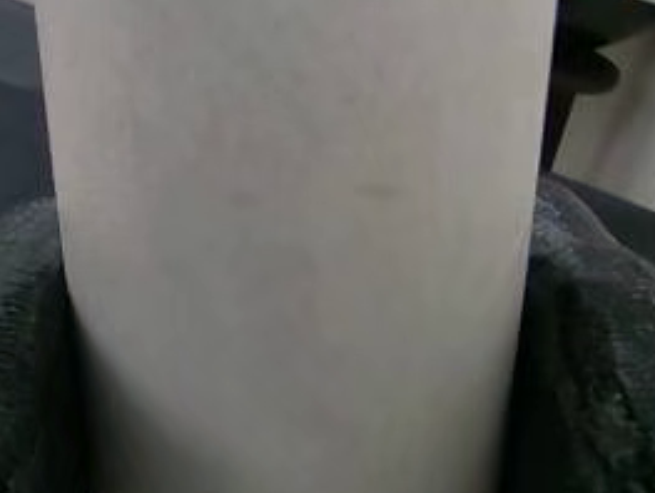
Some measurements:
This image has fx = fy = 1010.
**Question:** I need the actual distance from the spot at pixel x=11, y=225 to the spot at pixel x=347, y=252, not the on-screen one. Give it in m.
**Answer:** approx. 0.032 m

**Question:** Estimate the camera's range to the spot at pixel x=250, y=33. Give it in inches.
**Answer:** approx. 2.3 in

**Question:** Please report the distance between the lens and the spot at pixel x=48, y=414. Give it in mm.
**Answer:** approx. 70 mm

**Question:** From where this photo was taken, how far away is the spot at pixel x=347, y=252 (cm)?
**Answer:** approx. 6.4 cm

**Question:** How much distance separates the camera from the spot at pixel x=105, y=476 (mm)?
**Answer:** approx. 81 mm

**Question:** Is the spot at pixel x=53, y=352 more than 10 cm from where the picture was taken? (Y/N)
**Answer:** N

